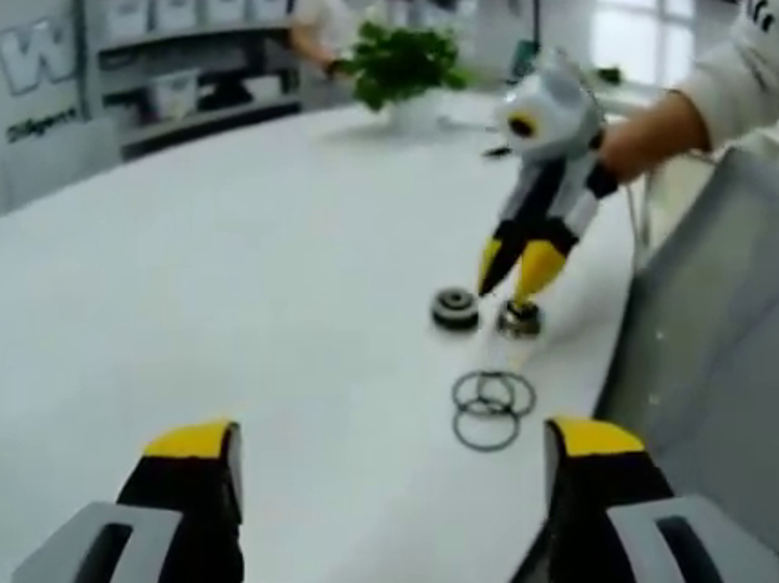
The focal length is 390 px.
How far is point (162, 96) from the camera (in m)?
1.952
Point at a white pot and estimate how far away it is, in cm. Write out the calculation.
Pixel: (415, 116)
Edge pixels: (390, 112), (439, 112)
Apparent size = 439 - 390 = 49 px
Actual size ~ 12.9 cm
Distance = focal length * actual size / apparent size = 390 * 12.9 / 49 = 102.7 cm
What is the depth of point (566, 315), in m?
0.325
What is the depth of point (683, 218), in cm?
32.9
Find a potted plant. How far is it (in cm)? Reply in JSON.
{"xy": [399, 67], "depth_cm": 86.9}
